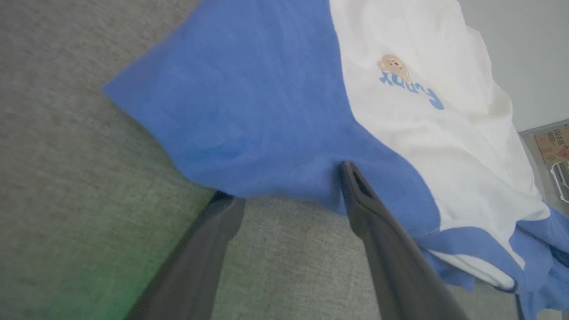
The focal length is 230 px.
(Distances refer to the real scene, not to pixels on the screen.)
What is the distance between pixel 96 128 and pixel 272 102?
0.069 m

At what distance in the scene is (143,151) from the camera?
0.270 ft

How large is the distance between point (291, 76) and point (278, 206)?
67 millimetres

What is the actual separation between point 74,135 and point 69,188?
1.7 centimetres

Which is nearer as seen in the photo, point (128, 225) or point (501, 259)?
point (128, 225)

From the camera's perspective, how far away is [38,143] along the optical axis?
68mm

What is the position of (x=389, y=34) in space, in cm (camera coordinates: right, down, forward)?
(8.4, -10.1, 17.5)

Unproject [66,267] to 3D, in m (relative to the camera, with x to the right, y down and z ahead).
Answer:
(-0.068, 0.034, 0.068)

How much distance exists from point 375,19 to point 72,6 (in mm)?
181

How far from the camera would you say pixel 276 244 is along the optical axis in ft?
0.342

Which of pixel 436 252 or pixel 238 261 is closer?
pixel 238 261

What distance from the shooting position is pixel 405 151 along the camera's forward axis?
14.1 cm

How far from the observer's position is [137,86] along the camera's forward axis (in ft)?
0.249

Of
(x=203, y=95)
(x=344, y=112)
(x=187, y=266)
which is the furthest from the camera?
(x=344, y=112)

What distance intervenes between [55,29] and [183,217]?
80 millimetres

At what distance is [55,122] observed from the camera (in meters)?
0.070

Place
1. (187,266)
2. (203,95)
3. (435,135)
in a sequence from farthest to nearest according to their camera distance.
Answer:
(435,135) → (203,95) → (187,266)

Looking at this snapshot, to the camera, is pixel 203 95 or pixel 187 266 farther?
pixel 203 95

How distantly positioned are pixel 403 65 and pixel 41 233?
0.222m

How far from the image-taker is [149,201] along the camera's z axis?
0.267 ft

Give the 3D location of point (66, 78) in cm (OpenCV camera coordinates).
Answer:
(-7.4, -2.7, 7.3)

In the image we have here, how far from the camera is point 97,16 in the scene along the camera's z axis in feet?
0.263

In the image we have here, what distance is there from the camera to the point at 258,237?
0.330 feet
